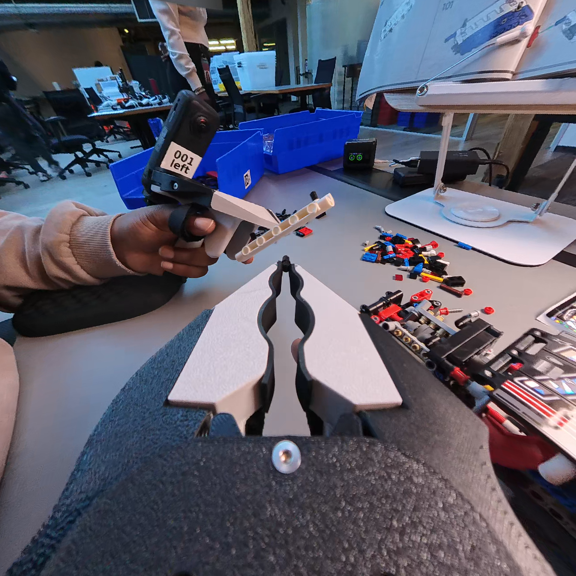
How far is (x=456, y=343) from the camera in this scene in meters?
0.159

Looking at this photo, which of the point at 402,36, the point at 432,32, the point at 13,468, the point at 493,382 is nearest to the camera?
the point at 493,382

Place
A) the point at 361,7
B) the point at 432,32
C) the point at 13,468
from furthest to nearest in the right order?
the point at 361,7 > the point at 432,32 > the point at 13,468

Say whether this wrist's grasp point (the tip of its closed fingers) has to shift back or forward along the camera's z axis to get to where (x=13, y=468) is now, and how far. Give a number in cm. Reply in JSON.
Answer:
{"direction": "forward", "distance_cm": 2.1}

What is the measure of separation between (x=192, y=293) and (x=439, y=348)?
0.871ft

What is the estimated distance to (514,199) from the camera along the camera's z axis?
0.414m

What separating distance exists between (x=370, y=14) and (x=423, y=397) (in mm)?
5929

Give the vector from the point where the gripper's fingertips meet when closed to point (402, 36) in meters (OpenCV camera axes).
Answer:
(0.152, -0.320, 0.169)

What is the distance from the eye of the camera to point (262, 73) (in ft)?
12.100

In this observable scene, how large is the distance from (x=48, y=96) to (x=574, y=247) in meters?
5.856

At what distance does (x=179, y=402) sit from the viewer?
6.4 cm

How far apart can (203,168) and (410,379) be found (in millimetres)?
746

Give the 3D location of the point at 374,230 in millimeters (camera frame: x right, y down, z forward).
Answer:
(136, -89, 378)

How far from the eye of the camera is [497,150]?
198.6 cm

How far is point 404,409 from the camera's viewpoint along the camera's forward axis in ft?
0.205

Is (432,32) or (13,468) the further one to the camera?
(432,32)

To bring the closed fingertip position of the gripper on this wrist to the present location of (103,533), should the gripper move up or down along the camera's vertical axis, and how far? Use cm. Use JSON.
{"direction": "down", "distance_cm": 5.5}

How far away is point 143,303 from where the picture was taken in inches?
10.98

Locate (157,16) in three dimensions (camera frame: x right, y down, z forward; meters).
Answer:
(-0.883, -1.843, 1.638)

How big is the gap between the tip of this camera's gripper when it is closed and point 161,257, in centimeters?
16.2

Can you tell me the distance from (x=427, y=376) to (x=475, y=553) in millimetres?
37

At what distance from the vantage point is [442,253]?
312 millimetres

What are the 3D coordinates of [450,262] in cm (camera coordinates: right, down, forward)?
(20.4, -3.2, 30.3)

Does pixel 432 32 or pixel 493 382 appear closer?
pixel 493 382

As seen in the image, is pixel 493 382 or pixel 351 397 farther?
pixel 493 382

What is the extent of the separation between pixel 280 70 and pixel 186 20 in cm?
284.8

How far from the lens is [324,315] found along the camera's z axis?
0.308 feet
